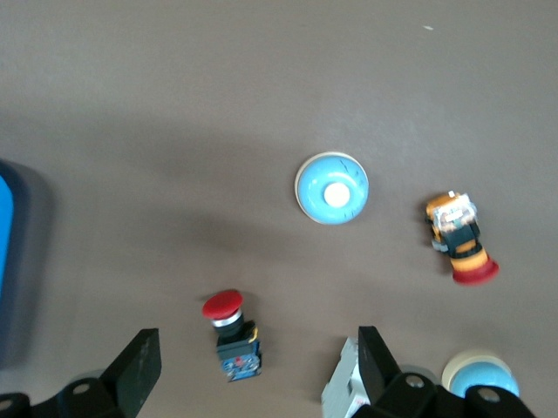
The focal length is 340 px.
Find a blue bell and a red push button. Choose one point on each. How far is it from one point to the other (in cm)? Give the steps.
Blue bell: pixel (333, 188), depth: about 26.7 cm
Red push button: pixel (232, 335), depth: about 30.9 cm
Gap in the image plane: about 15.8 cm
Depth gap = 30.9 - 26.7 = 4.2 cm
Straight-line distance = sqrt(gap in the image plane^2 + depth gap^2) = sqrt(15.8^2 + 4.2^2) = 16.3 cm
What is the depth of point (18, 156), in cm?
30.6
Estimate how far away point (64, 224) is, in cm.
31.8
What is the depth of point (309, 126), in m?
0.296
